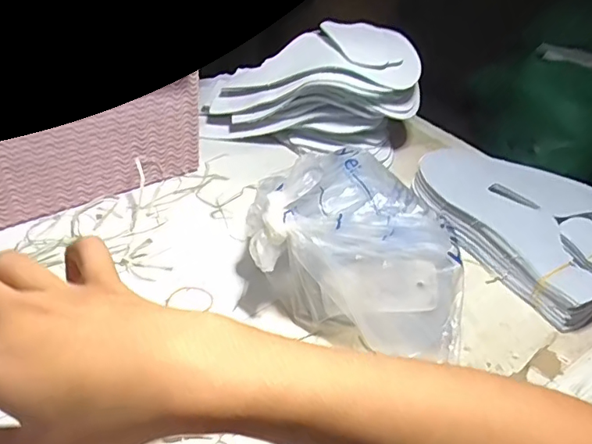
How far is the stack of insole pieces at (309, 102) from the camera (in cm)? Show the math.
Endpoints: (200, 80), (416, 109)
Actual span ~ 31.0 cm
Span in the image = sqrt((416 - 200)**2 + (109 - 80)**2) = 218 px
Focal length ~ 530 px
Distance = focal length * actual span / span in the image = 530 * 31.0 / 218 = 75.4 cm
